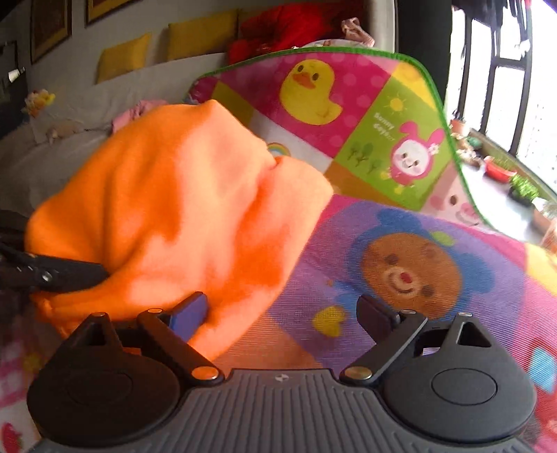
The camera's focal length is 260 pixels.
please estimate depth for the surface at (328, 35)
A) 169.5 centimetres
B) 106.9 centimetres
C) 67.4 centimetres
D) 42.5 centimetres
C) 67.4 centimetres
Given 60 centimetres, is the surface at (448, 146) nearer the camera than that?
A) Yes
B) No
A) Yes
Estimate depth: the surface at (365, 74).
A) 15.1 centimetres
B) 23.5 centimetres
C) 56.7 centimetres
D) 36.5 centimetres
D) 36.5 centimetres
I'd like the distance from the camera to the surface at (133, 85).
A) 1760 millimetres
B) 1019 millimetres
B) 1019 millimetres
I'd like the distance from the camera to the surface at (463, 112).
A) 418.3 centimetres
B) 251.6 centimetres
B) 251.6 centimetres
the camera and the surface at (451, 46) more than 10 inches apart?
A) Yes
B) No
A) Yes
